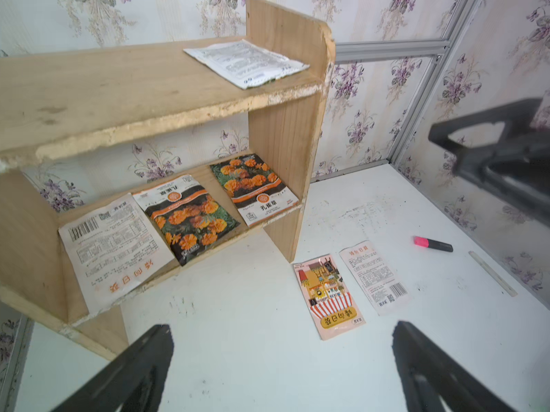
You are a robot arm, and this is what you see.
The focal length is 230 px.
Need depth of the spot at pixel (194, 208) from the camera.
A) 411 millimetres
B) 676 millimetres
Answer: A) 411 millimetres
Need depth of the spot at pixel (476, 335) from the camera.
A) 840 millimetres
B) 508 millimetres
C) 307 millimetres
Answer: B) 508 millimetres
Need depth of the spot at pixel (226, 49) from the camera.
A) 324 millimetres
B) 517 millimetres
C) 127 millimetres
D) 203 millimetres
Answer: A) 324 millimetres
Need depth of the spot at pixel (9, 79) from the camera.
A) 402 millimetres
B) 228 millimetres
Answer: B) 228 millimetres
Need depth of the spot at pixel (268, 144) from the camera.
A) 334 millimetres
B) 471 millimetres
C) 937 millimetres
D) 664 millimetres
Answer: B) 471 millimetres
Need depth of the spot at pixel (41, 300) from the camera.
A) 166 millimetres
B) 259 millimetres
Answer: B) 259 millimetres
